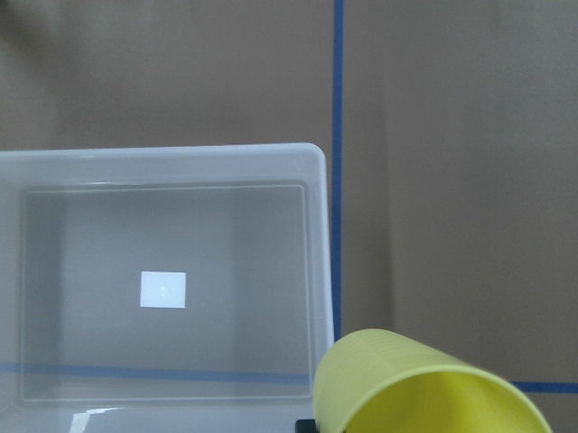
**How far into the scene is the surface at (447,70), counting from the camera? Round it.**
about 43 centimeters

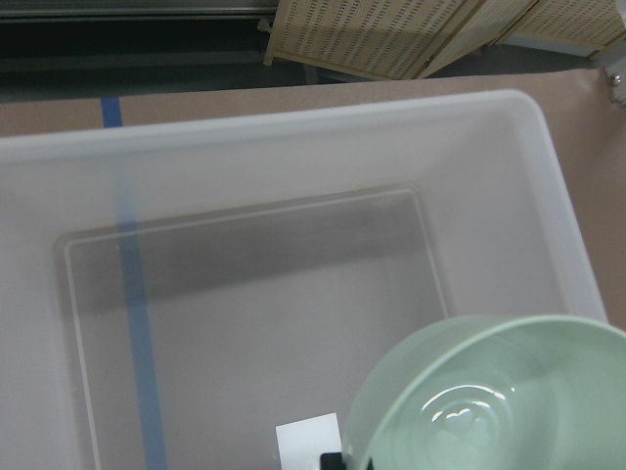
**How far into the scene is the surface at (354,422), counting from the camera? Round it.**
about 17 centimeters

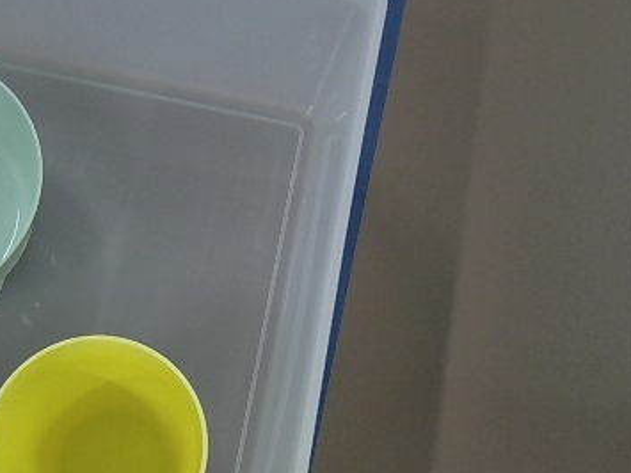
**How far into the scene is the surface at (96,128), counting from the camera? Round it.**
about 40 centimeters

